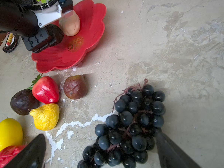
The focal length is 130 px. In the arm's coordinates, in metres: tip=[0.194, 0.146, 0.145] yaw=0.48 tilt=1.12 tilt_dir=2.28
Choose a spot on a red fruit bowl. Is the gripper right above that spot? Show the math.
Red fruit bowl: at (91, 17)
Where the gripper would land: (129, 149)
Gap right in the picture ≈ -0.069 m
Gap up in the picture ≈ 0.321 m
Picture right, in the arm's axes = (cos(yaw), sin(yaw)) = (cos(0.48), sin(0.48)) = (0.887, 0.462)
Picture up, in the arm's axes = (-sin(yaw), cos(yaw)) = (-0.462, 0.887)
Move = gap right × picture right + gap up × picture up = -0.069 × (0.887, 0.462) + 0.321 × (-0.462, 0.887) = (-0.210, 0.253) m
Goal = tip + move = (0.194, 0.146) + (-0.210, 0.253) = (-0.016, 0.399) m
Distance to move = √((-0.210)² + 0.253²) = 0.329 m
Lined up (within 0.02 m)? 0.329 ≥ 0.02, so no
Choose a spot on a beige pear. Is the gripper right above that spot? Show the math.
Beige pear: at (70, 25)
Where the gripper would land: (129, 149)
Gap right in the picture ≈ -0.127 m
Gap up in the picture ≈ 0.296 m
Picture right, in the arm's axes = (cos(yaw), sin(yaw)) = (cos(0.48), sin(0.48)) = (0.887, 0.462)
Picture up, in the arm's axes = (-sin(yaw), cos(yaw)) = (-0.462, 0.887)
Move = gap right × picture right + gap up × picture up = -0.127 × (0.887, 0.462) + 0.296 × (-0.462, 0.887) = (-0.249, 0.204) m
Goal = tip + move = (0.194, 0.146) + (-0.249, 0.204) = (-0.055, 0.350) m
Distance to move = √((-0.249)² + 0.204²) = 0.322 m
Lined up (within 0.02 m)? 0.322 ≥ 0.02, so no
